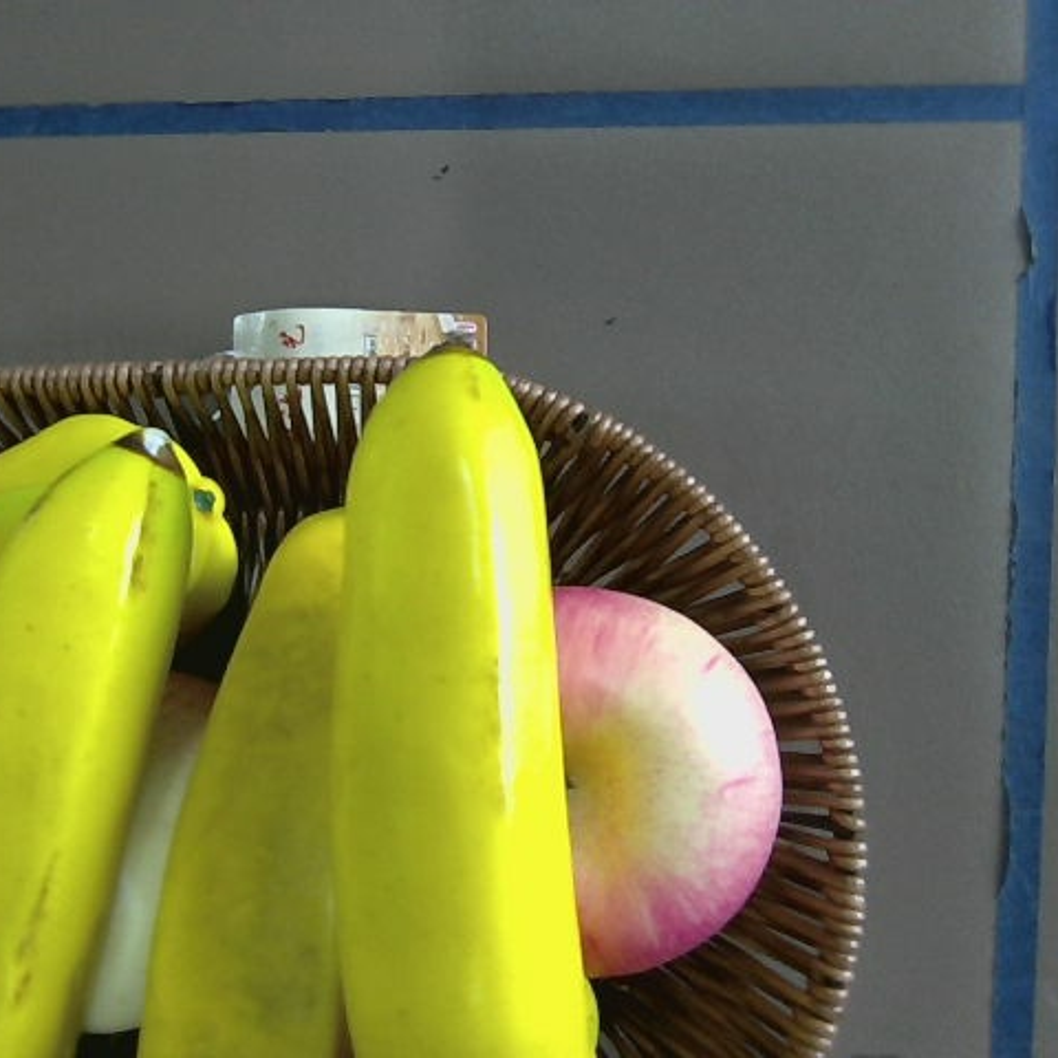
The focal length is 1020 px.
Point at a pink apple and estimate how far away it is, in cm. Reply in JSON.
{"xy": [671, 737], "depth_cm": 19.4}
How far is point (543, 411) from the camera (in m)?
0.240
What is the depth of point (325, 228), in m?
0.296
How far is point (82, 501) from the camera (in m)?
0.197
